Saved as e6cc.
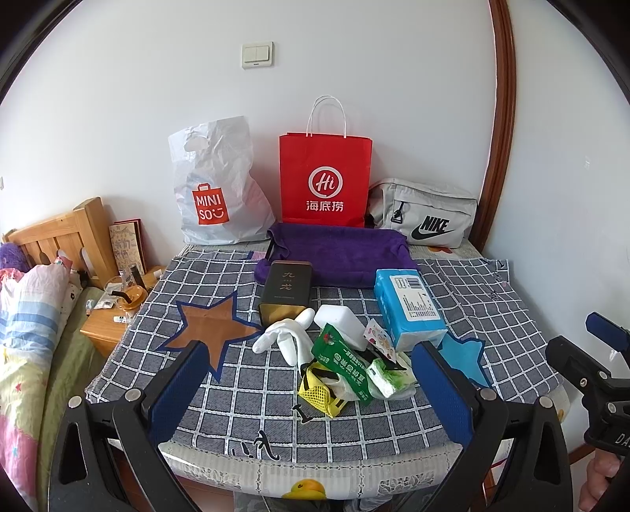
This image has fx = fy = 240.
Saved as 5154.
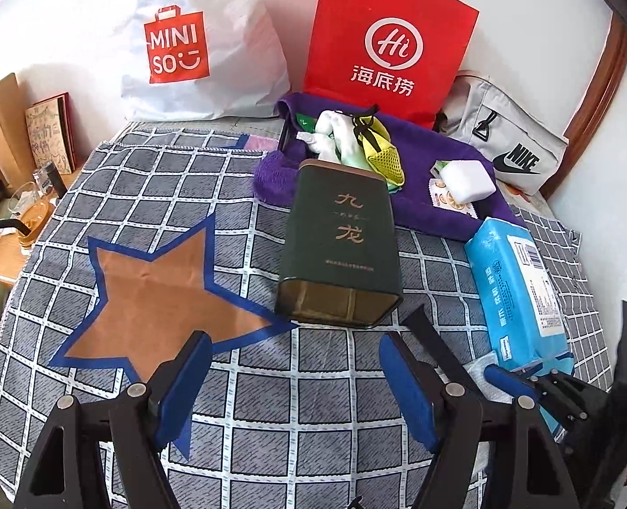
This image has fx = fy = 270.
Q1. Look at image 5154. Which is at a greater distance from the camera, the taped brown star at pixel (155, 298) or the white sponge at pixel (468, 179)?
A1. the white sponge

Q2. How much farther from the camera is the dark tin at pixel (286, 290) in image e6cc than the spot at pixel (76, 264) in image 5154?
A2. 21.7 cm

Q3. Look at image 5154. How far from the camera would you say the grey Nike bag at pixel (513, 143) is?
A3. 37.2 cm

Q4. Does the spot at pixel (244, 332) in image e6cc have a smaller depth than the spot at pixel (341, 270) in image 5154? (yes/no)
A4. no

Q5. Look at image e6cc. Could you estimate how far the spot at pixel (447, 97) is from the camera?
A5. 51.6 cm

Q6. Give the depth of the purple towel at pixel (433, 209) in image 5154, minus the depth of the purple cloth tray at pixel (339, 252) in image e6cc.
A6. -33.0 cm

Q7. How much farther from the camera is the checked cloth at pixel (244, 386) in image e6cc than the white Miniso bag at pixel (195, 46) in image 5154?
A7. 9.3 cm

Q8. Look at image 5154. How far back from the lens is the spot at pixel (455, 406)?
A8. 6.2 cm

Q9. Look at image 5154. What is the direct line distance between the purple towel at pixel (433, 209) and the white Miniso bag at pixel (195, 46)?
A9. 31.9 cm

